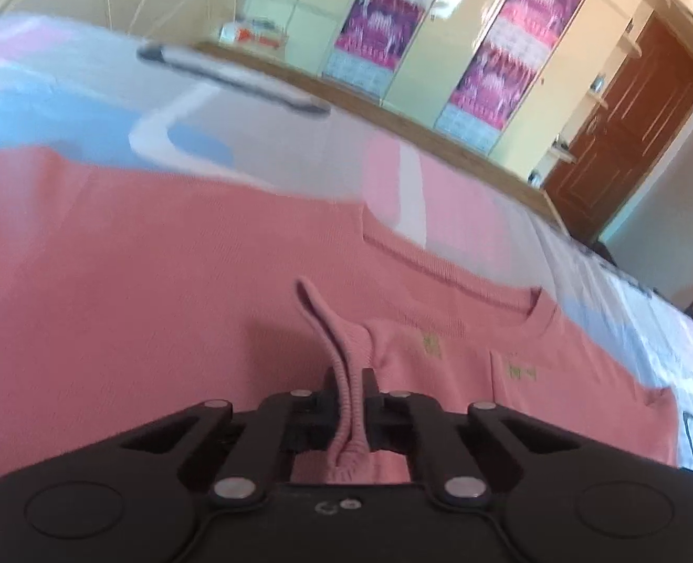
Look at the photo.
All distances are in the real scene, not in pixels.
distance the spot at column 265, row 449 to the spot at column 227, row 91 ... 0.38 m
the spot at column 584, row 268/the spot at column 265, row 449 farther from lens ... The spot at column 584, row 268
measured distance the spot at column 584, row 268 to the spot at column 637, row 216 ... 3.33 m
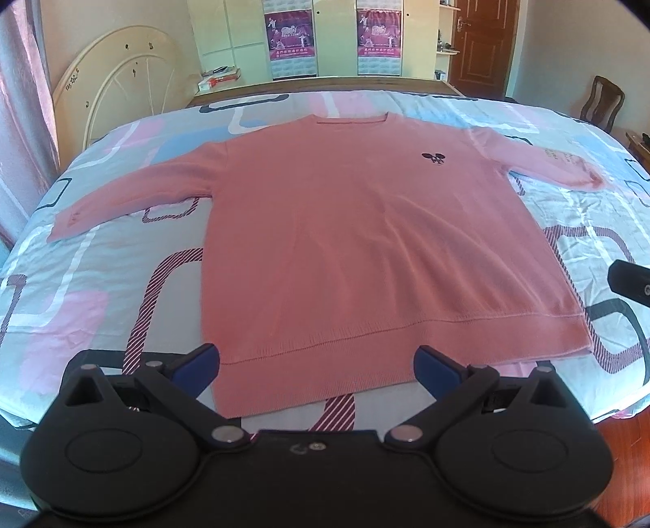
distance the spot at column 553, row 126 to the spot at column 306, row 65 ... 2.25 m
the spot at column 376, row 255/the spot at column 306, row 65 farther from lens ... The spot at column 306, row 65
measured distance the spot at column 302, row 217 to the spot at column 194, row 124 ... 0.51 m
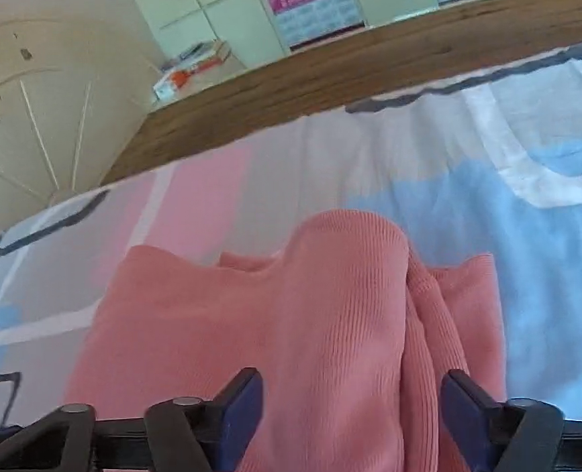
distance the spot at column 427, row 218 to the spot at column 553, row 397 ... 0.15 m
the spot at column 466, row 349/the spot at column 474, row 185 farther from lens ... The spot at column 474, row 185
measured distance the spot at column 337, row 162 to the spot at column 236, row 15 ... 2.18 m
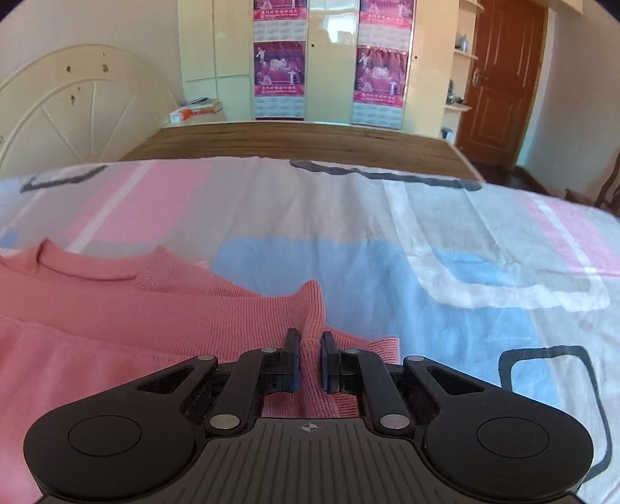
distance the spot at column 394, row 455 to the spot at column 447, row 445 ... 0.01 m
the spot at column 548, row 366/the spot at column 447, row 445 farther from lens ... The spot at column 548, row 366
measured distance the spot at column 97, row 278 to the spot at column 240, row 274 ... 0.13 m
